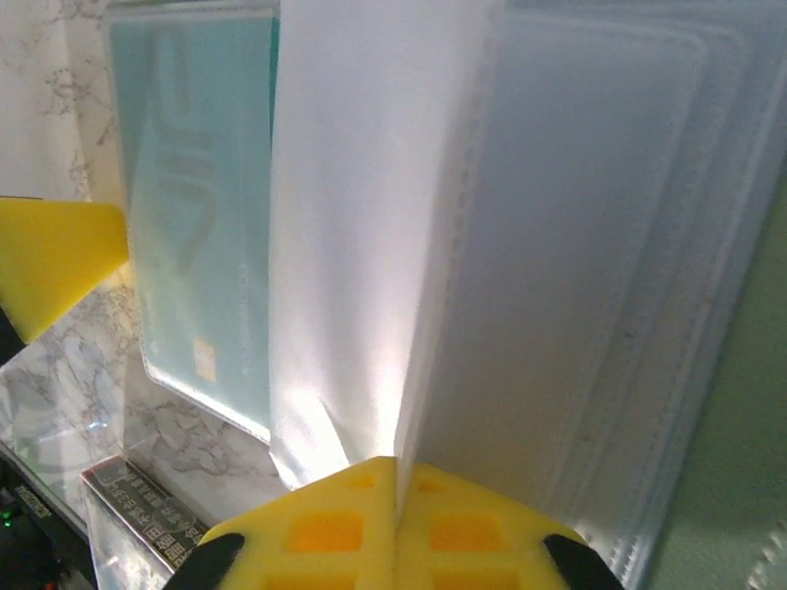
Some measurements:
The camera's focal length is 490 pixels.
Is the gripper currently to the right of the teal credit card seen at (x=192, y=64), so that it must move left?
yes
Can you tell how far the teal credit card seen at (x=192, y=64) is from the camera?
9.6 centimetres
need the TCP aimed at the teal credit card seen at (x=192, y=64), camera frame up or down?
up
